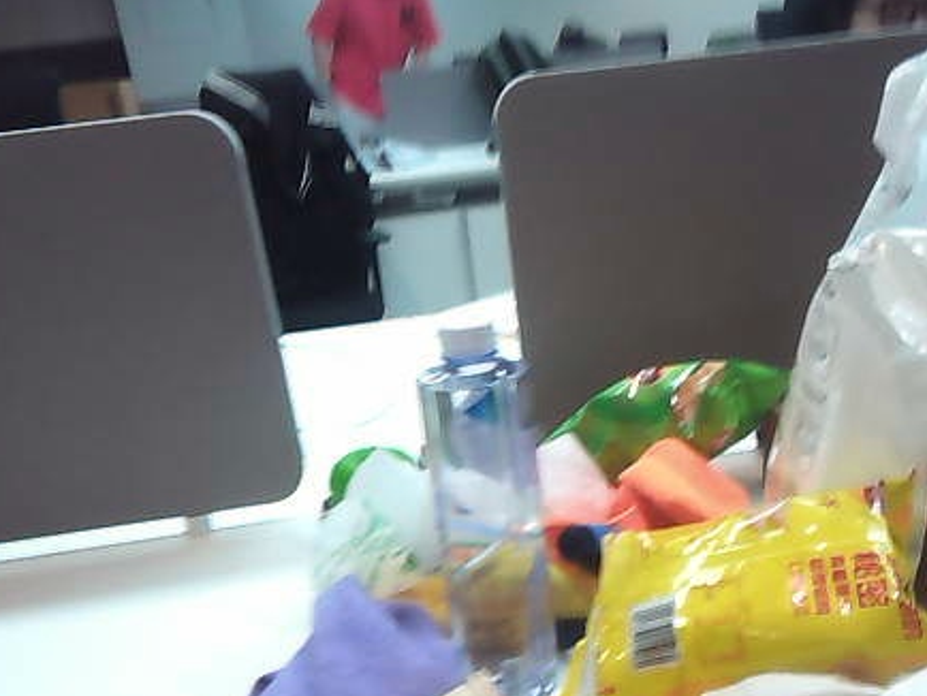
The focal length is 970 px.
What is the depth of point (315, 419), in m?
1.15
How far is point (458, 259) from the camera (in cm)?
366.5
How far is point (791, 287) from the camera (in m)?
0.83
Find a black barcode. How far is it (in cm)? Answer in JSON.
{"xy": [654, 618], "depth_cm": 51.3}
